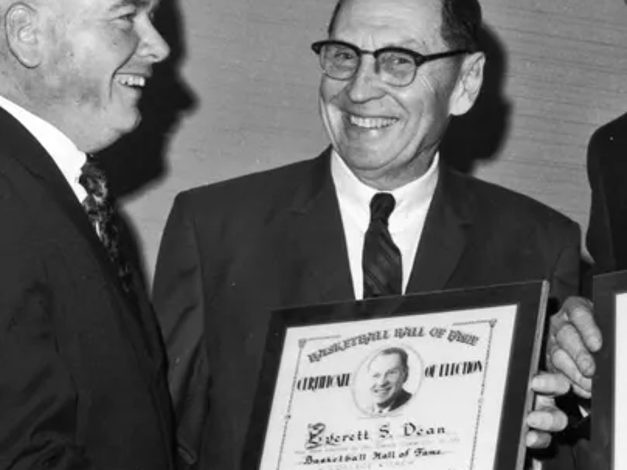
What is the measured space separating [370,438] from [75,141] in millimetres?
616

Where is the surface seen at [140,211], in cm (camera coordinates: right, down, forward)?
(-39, -5, 345)

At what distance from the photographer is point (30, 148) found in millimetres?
2130

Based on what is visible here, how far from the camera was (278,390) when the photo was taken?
2.35 meters

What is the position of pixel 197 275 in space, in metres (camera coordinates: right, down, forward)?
(-0.20, 0.07, 2.61)

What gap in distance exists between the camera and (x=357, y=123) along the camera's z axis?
2658 millimetres

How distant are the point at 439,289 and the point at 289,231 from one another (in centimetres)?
28

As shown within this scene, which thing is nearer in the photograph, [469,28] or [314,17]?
[469,28]

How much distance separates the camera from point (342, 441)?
88.5 inches

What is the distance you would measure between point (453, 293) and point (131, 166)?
4.31 feet

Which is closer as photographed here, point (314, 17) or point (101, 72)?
point (101, 72)

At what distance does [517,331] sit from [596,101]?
174 cm

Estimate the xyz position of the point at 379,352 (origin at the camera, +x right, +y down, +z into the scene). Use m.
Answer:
(0.10, 0.18, 2.31)

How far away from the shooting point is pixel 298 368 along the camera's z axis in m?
2.35

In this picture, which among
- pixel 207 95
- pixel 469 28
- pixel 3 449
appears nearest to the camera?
pixel 3 449

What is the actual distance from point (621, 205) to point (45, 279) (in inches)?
39.4

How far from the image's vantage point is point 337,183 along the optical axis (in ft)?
8.87

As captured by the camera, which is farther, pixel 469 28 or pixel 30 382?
pixel 469 28

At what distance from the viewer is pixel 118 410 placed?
207 cm

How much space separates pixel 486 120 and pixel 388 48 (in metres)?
1.10

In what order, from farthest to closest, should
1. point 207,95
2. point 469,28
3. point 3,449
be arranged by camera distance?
1. point 207,95
2. point 469,28
3. point 3,449

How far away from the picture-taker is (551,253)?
268 centimetres

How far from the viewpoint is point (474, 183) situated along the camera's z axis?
2760mm
